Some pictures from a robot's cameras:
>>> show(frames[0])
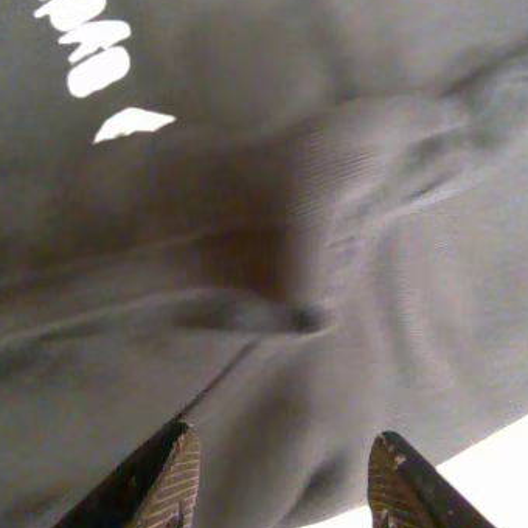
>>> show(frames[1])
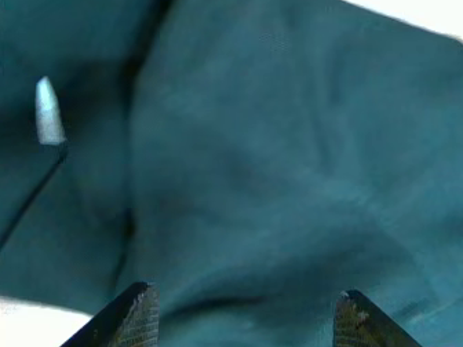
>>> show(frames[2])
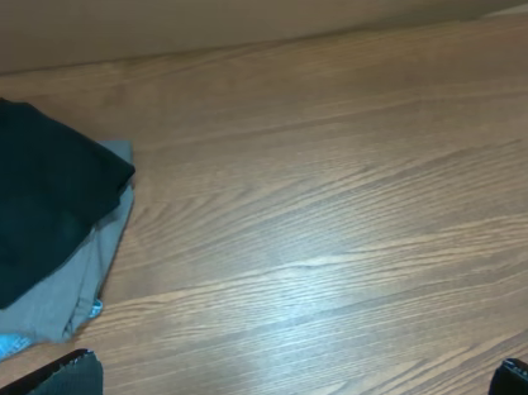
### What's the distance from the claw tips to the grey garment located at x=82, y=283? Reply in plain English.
Distance from the fingertips to the grey garment located at x=82, y=283: 0.437 meters.

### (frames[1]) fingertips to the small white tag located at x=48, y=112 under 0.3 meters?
yes

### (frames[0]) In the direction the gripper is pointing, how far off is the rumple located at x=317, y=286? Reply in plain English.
Depth-wise, along the approach, the rumple located at x=317, y=286 lies in front of the fingers by 0.071 meters.

